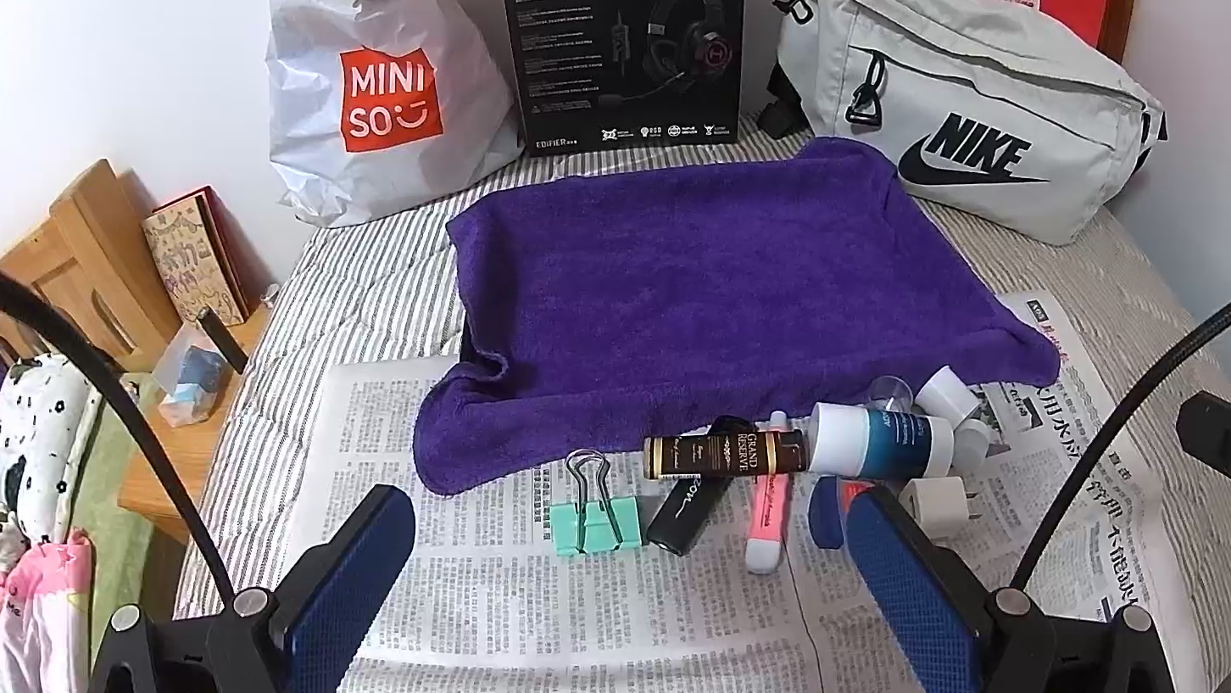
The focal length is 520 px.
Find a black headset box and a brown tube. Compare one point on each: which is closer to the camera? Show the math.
Black headset box: at (627, 33), depth ≈ 40.3 cm
Brown tube: at (724, 454), depth ≈ 24.7 cm
Comparison: 24.7 < 40.3
Closer to the camera: brown tube
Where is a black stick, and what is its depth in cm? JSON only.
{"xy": [682, 511], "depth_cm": 24.0}
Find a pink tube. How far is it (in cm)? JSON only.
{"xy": [767, 516], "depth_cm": 23.3}
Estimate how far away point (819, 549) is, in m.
0.229
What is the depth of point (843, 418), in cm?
24.0
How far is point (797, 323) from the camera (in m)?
0.323
